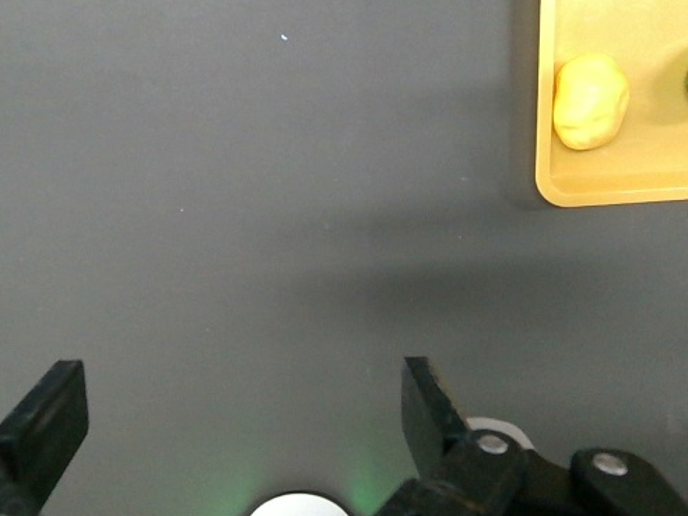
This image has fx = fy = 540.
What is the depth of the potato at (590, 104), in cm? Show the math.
True size ~ 9.2 cm
Edge pixels: (590, 53), (590, 148)
Apparent size = 148 - 53 = 95 px
Distance = focal length * true size / apparent size = 540 * 9.2 / 95 = 52.3 cm
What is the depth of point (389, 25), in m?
0.550
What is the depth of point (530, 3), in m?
0.543
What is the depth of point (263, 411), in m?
0.648
